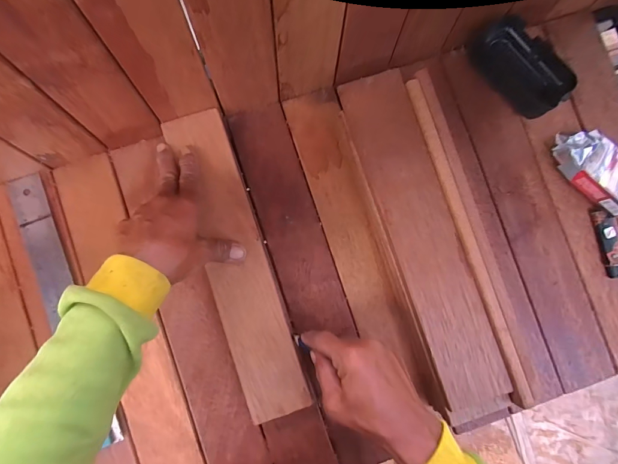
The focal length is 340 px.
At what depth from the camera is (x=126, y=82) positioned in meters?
0.30

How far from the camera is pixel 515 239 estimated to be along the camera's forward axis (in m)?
0.40

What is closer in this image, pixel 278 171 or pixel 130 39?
pixel 130 39

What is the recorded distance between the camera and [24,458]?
0.601 ft

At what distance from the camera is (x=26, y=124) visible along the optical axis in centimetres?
30.4

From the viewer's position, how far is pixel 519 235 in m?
0.40

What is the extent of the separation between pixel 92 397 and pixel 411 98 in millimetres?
368

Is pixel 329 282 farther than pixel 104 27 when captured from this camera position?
Yes

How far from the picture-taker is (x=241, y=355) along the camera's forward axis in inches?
13.58

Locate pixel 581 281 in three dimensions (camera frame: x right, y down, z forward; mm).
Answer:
(314, 58, 403)

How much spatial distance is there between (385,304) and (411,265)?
0.232 feet

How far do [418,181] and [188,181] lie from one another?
227 millimetres

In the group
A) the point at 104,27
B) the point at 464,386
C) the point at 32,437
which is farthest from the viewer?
the point at 464,386

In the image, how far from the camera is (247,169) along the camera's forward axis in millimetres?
390

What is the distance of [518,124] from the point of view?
0.41 meters

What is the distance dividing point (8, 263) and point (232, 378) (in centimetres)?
27.5

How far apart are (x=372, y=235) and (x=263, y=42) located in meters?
0.22

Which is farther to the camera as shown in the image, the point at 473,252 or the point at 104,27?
the point at 473,252

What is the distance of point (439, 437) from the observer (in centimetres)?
26.7

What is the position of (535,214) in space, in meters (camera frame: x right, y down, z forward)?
(0.263, -0.020, 0.408)

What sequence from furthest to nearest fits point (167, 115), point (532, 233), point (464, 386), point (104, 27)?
point (532, 233) → point (167, 115) → point (464, 386) → point (104, 27)

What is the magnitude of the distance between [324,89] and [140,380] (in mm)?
386

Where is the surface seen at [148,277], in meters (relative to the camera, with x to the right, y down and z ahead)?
(-0.120, 0.034, 0.247)
